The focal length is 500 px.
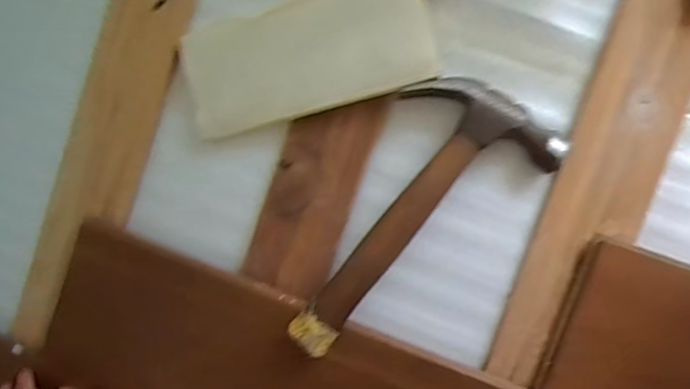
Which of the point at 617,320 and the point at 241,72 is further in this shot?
the point at 241,72

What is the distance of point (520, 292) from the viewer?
460 millimetres

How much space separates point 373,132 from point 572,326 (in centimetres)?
24.3

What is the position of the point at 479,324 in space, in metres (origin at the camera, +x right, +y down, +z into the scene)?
(0.126, 0.121, 0.467)

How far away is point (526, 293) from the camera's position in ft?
1.501

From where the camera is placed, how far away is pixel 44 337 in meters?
0.496

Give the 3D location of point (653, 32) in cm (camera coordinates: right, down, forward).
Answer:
(26.4, -13.8, 42.8)

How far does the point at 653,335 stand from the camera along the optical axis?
0.422 m

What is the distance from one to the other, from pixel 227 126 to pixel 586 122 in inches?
12.88

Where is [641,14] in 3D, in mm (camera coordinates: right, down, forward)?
(254, -154, 429)

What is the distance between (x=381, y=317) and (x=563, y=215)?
18.7 cm

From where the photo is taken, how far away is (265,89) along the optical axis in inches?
18.68

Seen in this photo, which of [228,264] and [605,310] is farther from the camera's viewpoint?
[228,264]

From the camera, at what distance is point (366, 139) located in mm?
467

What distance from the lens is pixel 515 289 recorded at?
0.461 m

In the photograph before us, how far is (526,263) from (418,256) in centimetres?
10.0

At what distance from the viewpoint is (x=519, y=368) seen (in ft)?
1.491

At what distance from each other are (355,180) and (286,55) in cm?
13.3

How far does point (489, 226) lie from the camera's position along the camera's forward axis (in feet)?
1.505

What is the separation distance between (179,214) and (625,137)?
1.321 ft
